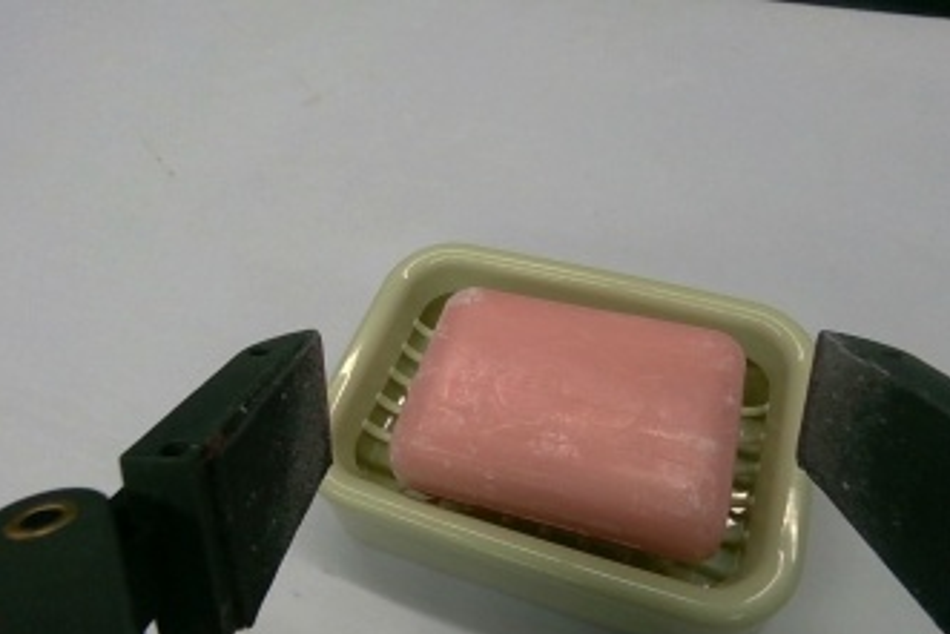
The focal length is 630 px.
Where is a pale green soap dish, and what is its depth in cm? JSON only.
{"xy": [693, 609], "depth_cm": 12.9}
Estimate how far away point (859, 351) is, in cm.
8.8
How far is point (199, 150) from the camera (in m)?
0.277
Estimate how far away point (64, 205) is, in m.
0.268
